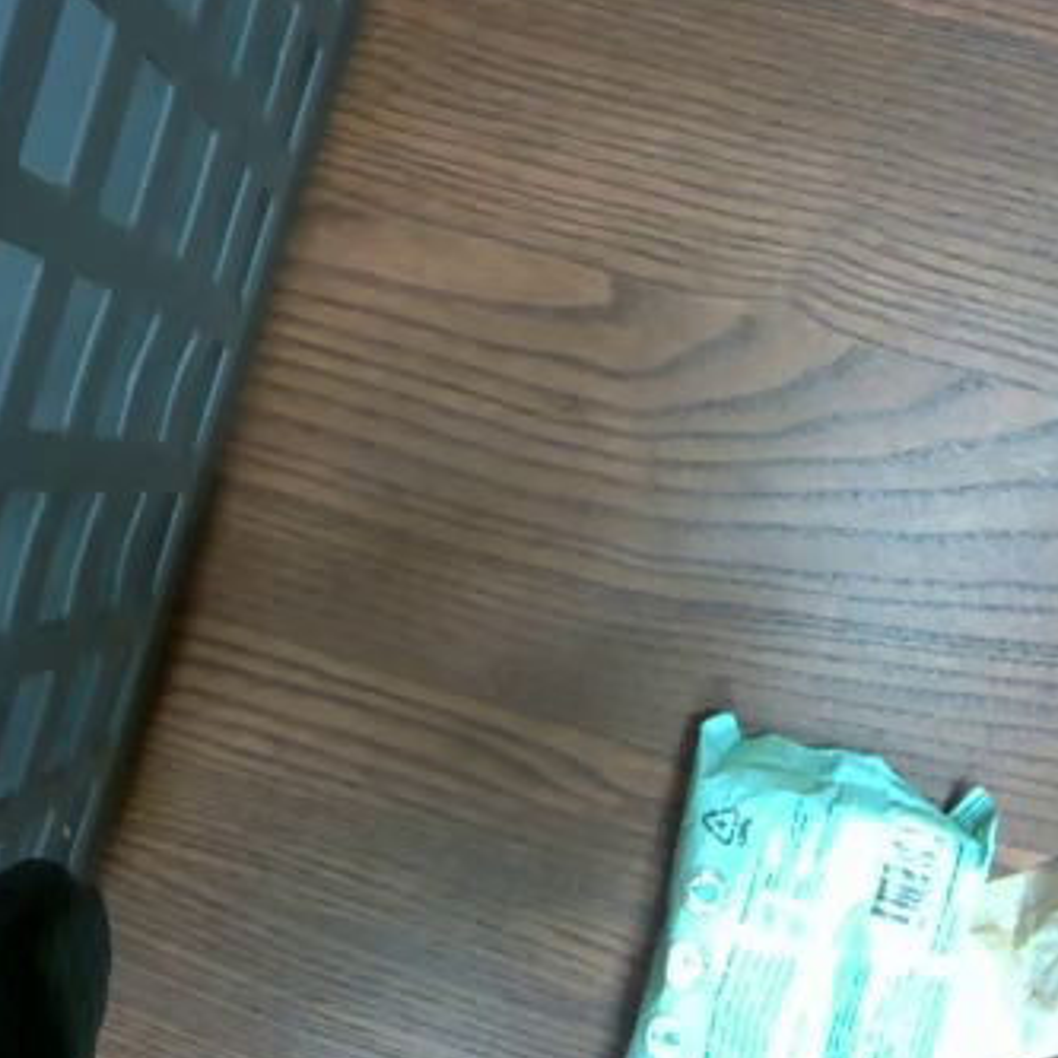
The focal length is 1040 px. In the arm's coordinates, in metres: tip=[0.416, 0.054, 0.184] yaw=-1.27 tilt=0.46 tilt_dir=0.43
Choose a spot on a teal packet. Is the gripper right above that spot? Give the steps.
Teal packet: pixel (827, 875)
Spot straight below the gripper: (622, 683)
Offset right in the picture ≈ 0.052 m
Offset up in the picture ≈ -0.045 m
Picture right, in the arm's axes = (cos(yaw), sin(yaw)) = (cos(-1.27), sin(-1.27)) = (0.296, -0.955)
Picture up, in the arm's axes = (-sin(yaw), cos(yaw)) = (0.955, 0.296)
Move = offset right · picture right + offset up · picture up = 0.052 · (0.296, -0.955) + (-0.045) · (0.955, 0.296) = (-0.028, -0.063) m
New position = tip + move = (0.416, 0.054) + (-0.028, -0.063) = (0.388, -0.009) m
Distance to move = √((-0.028)² + (-0.063)²) = 0.069 m
Lined up (within 0.02 m)? 0.069 ≥ 0.02, so no
